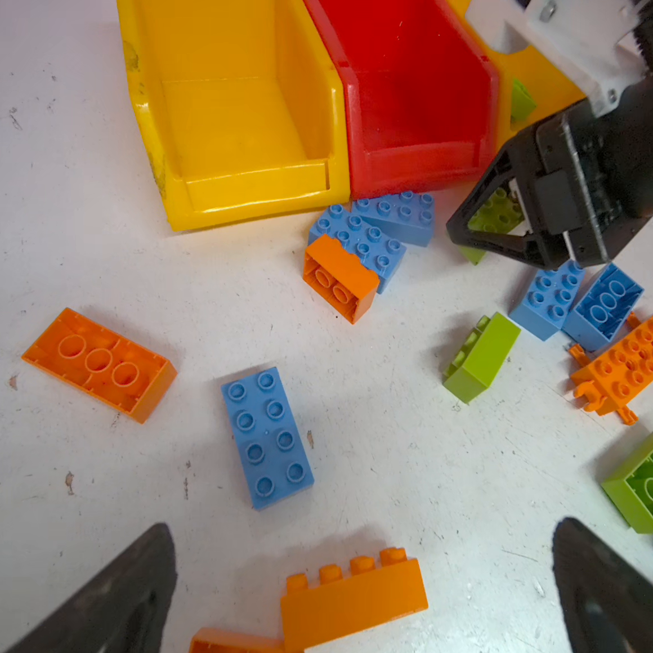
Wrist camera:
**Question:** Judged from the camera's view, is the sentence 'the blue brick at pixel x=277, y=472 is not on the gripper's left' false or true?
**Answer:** false

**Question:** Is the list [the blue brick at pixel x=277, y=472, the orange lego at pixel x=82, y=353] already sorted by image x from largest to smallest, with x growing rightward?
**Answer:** yes

